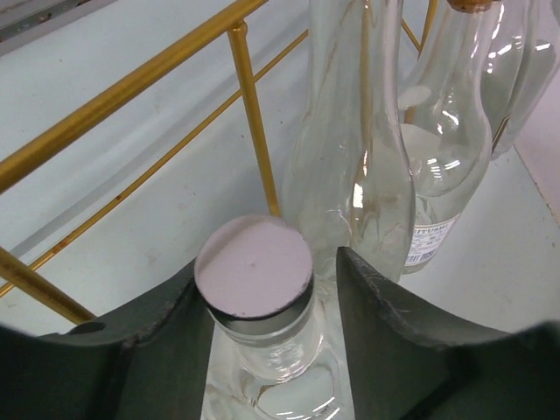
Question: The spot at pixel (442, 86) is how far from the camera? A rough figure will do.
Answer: ~0.22 meters

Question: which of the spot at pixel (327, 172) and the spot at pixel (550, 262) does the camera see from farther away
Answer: the spot at pixel (550, 262)

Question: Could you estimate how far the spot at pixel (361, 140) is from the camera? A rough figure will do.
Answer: ~0.16 meters

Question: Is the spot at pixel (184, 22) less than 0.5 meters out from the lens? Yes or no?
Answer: yes

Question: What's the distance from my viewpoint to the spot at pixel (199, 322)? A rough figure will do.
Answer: ~0.10 meters

